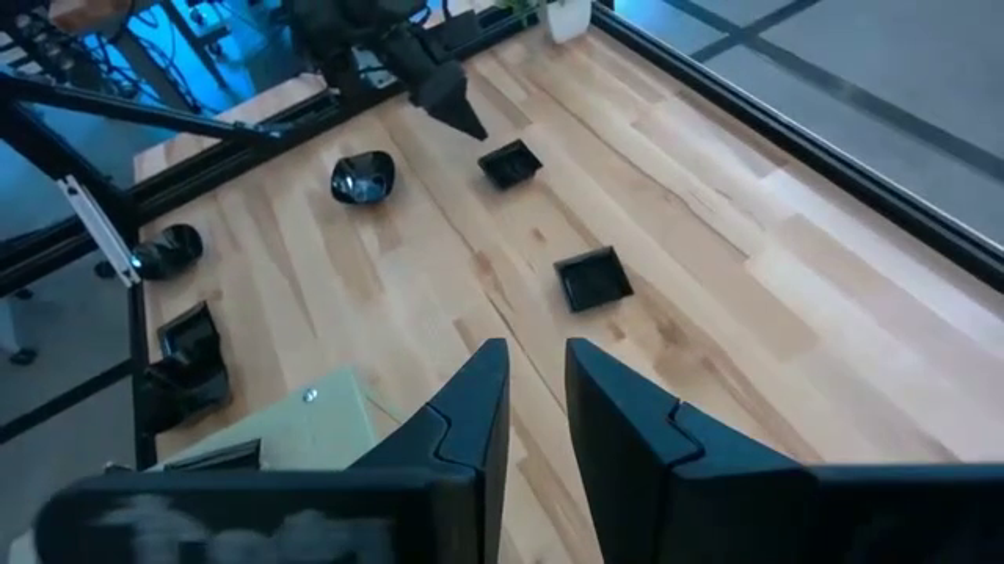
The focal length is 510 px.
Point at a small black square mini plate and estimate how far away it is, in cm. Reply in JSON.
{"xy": [590, 273], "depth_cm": 50.8}
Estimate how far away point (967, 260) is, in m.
0.439
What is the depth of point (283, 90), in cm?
84.0
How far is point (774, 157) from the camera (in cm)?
55.3
